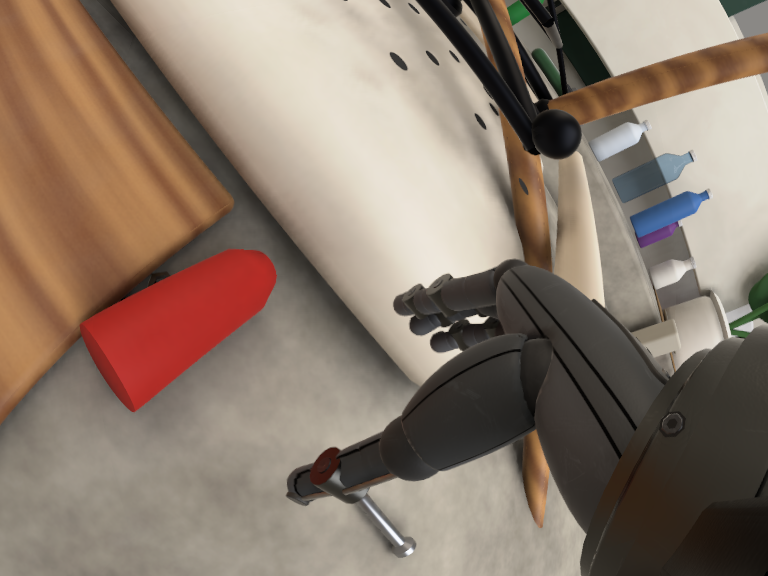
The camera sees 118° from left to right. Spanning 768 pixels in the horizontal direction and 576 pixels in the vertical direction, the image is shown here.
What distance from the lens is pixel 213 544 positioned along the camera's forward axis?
0.591ft

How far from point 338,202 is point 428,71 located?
0.888 ft

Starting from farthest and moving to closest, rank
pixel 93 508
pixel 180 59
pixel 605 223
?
pixel 605 223 > pixel 180 59 > pixel 93 508

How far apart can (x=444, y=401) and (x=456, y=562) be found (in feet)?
1.168

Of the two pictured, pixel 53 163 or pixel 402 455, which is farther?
pixel 53 163

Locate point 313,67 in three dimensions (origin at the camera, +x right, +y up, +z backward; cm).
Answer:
(-5.1, 16.1, -23.5)

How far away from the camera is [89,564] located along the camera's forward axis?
12.1 cm

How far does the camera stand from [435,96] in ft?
1.236

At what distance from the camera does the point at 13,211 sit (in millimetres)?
139

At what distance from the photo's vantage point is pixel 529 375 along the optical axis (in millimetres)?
73

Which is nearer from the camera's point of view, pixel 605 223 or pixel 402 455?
pixel 402 455

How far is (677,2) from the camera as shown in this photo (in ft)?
2.473

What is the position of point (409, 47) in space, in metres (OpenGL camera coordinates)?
(0.031, 0.295, -0.389)

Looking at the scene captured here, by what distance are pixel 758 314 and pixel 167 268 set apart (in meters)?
2.031

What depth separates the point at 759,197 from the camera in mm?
964

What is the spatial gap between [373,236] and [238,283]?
0.095 meters

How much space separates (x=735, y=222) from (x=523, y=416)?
1.833m

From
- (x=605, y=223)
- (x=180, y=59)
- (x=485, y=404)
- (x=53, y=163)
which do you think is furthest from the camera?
(x=605, y=223)

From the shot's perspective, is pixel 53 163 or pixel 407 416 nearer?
pixel 407 416

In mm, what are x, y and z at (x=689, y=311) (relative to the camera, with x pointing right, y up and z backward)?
(1383, -106, -1282)

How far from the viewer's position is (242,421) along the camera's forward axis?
0.754ft

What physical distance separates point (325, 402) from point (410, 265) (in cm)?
12.7

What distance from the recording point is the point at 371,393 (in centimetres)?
31.8
